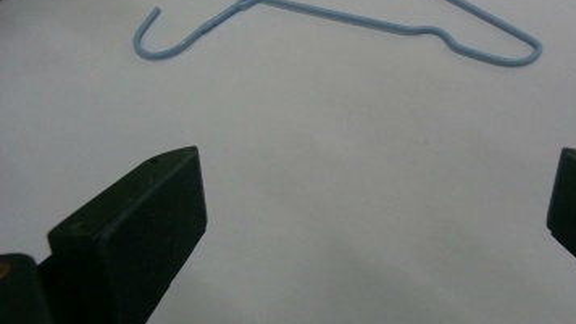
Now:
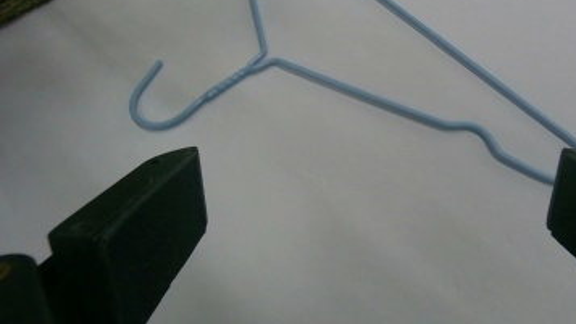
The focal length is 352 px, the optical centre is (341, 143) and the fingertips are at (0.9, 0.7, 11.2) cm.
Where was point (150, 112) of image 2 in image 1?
[152, 46]
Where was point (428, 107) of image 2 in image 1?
[393, 19]
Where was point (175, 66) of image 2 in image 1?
[171, 10]
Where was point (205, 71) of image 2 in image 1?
[199, 12]
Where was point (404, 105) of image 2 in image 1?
[373, 19]
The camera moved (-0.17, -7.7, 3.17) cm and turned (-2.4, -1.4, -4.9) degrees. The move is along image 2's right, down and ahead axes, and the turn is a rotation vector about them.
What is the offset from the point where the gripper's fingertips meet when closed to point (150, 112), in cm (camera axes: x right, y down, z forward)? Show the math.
In image 1: (152, 46)
Lens distortion: small
Without the rotation = (152, 46) rotated by (2.4, 1.4, 4.9) degrees = (170, 16)
Disparity in y = 16 − 112 = -96 px
Pixels from centre = 16 − 143 = -127 px
Depth = (focal length × move down − pixels from centre × move ahead) ÷ disparity = (352 × (-7.7) − (-127) × 3.17) ÷ (-96) = (-2710.4 − (-402.59)) ÷ (-96) = -2307.81 ÷ (-96) = 24.0 cm
Right of the camera = (x − centre x) × depth ÷ focal length = (150 − 341) × 24.0 ÷ 352 = -13.0 cm
Down from the camera = (y − centre y) × depth ÷ focal length = (112 − 143) × 24.0 ÷ 352 = -2.1 cm
Offset = (right, down, depth) − fingertips = (-13.0, -2.1, 24.0) − (0.9, 0.7, 11.2) = (-13.9, -2.8, 12.8) cm
Would closing now pinch that exact spot? no
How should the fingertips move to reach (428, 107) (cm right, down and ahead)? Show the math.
In image 1: (393, 19)
Lens distortion: small
Without the rotation = (393, 19) rotated by (2.4, 1.4, 4.9) degrees = (414, 7)
Disparity in y = 7 − 107 = -100 px
Pixels from centre = 7 − 143 = -136 px
Depth = (focal length × move down − pixels from centre × move ahead) ÷ disparity = (352 × (-7.7) − (-136) × 3.17) ÷ (-100) = (-2710.4 − (-431.12)) ÷ (-100) = -2279.28 ÷ (-100) = 22.8 cm
Right of the camera = (x − centre x) × depth ÷ focal length = (428 − 341) × 22.8 ÷ 352 = 5.6 cm
Down from the camera = (y − centre y) × depth ÷ focal length = (107 − 143) × 22.8 ÷ 352 = -2.3 cm
Offset = (right, down, depth) − fingertips = (5.6, -2.3, 22.8) − (0.9, 0.7, 11.2) = (4.7, -3.0, 11.6) cm
Would closing now pinch that exact spot? no
